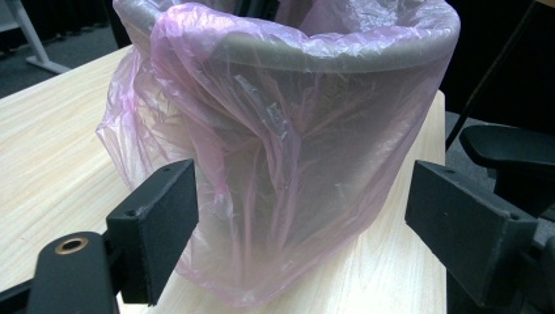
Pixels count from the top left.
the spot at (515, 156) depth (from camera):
0.408 meters
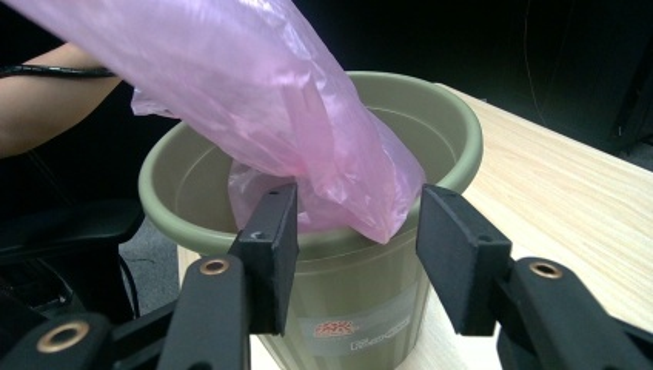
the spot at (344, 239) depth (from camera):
0.134 meters
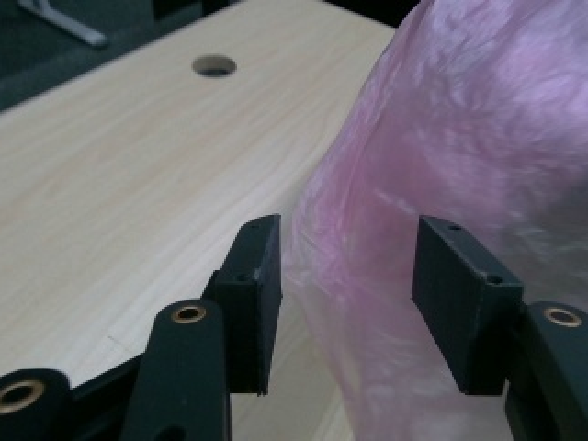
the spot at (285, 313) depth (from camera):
0.271 meters
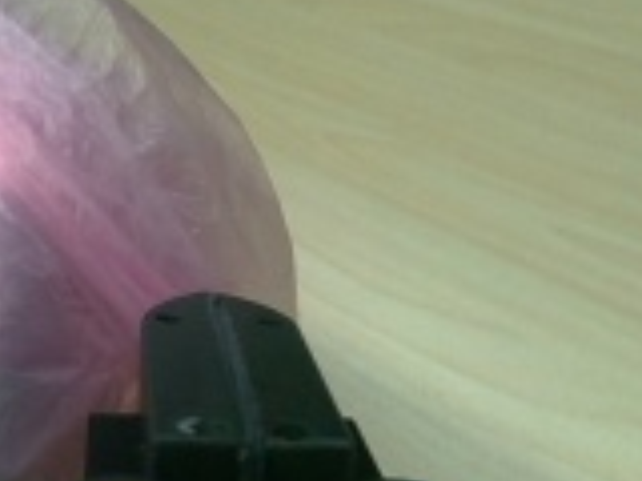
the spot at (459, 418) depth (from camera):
0.295 meters
